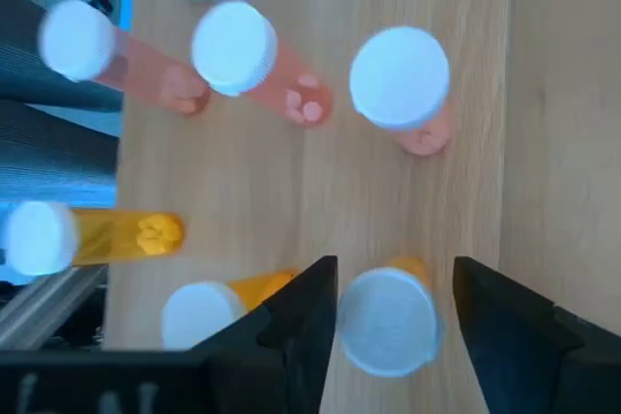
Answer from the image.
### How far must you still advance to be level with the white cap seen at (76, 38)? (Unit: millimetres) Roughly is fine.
about 45 millimeters

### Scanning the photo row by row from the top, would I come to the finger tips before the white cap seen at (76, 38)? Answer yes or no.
no

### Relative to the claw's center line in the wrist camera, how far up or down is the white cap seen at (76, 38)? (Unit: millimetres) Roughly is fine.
64 millimeters up

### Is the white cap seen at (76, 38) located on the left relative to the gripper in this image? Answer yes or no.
yes

